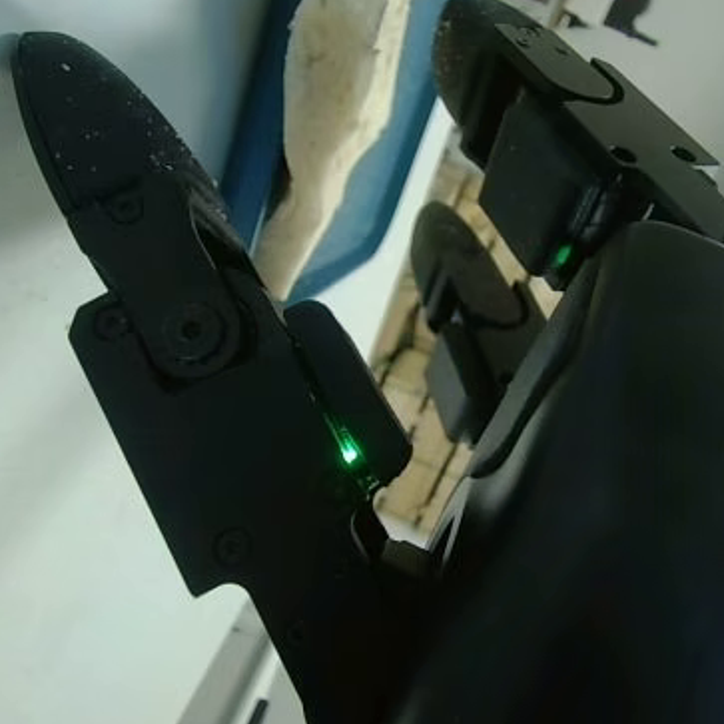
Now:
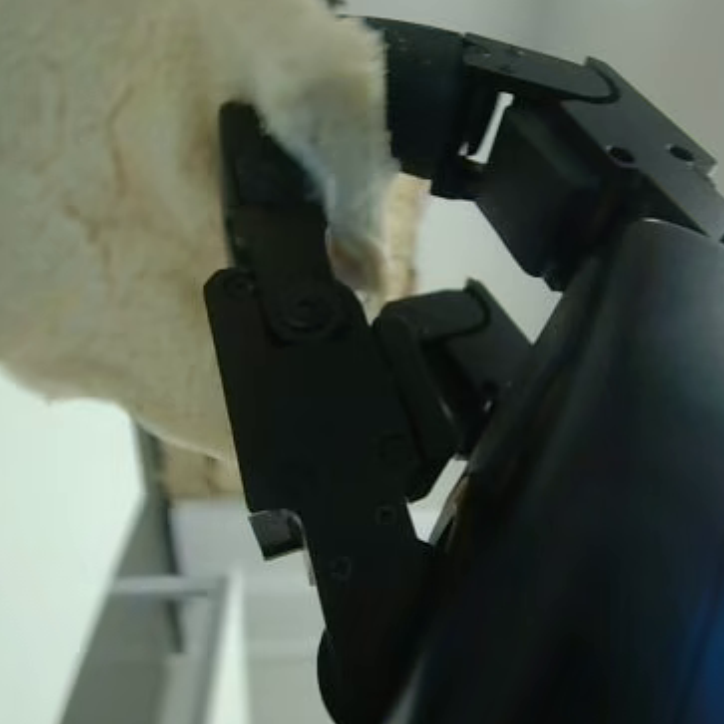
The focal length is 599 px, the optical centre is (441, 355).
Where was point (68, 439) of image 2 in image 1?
hidden
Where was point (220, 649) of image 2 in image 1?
hidden
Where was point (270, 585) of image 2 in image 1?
hidden
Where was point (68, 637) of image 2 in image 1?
hidden
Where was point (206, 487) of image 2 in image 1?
hidden
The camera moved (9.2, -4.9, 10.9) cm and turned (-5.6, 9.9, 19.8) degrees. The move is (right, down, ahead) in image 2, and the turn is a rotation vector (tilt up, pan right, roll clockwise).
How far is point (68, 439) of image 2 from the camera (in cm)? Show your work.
In image 1: hidden, so can't triangulate
Depth by eye ~ 46.9 cm
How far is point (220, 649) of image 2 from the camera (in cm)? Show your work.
In image 1: hidden, so can't triangulate
Depth by eye ~ 144.7 cm
